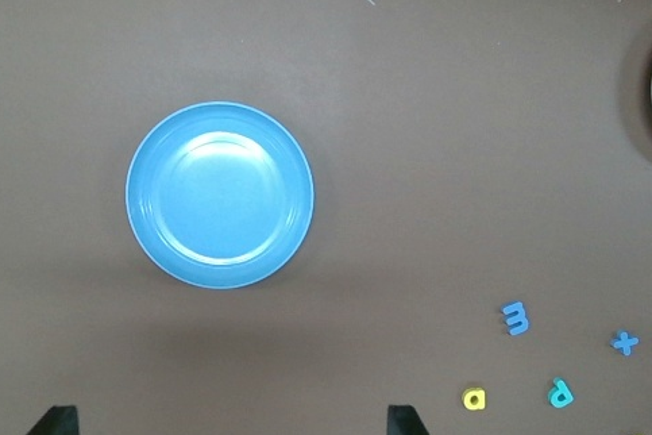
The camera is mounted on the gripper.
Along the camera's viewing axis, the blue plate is 56.6 centimeters out.
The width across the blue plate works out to 19.6 centimeters.
